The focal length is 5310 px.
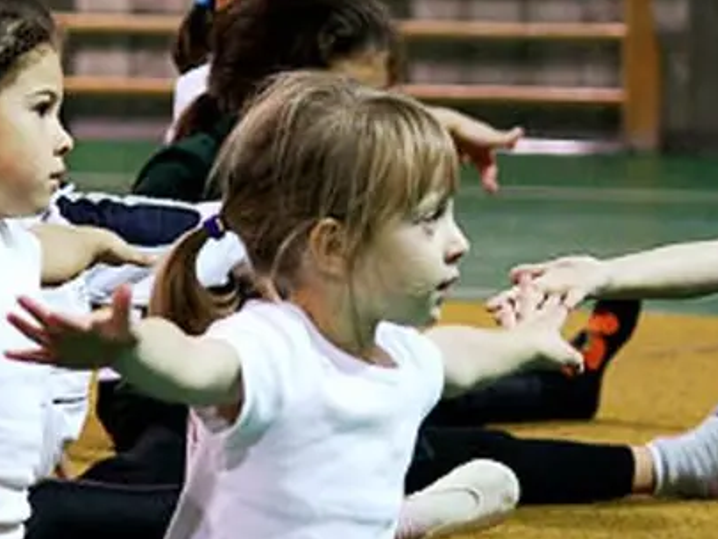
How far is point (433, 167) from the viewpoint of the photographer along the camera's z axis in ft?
12.3

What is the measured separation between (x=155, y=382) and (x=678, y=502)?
9.41 feet

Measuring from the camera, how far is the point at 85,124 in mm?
17277

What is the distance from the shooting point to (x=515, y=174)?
48.0 ft

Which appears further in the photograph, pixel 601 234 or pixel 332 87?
pixel 601 234

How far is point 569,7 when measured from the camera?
1691 centimetres

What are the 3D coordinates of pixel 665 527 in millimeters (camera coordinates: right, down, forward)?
(337, 284, 5840)

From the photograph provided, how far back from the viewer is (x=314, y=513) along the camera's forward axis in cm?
364

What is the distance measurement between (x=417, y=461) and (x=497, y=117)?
11.0 metres

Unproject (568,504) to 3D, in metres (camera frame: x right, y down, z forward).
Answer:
(0.24, 0.27, 6.09)

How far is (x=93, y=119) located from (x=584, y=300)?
13.6 m

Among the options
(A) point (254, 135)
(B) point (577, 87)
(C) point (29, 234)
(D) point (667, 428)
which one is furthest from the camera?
(B) point (577, 87)

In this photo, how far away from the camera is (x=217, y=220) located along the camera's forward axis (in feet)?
14.0

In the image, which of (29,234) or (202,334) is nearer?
(202,334)

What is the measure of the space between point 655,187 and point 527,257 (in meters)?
3.21

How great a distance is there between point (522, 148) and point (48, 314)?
43.4 feet

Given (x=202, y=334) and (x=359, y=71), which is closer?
(x=202, y=334)

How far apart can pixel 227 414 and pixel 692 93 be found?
521 inches

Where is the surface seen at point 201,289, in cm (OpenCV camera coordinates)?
(-12, 2, 394)

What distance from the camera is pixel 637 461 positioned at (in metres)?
6.10

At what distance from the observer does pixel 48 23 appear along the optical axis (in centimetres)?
453

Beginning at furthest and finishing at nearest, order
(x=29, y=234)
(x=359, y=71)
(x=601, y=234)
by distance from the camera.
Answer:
(x=601, y=234) > (x=359, y=71) > (x=29, y=234)

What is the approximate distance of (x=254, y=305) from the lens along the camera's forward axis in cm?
372
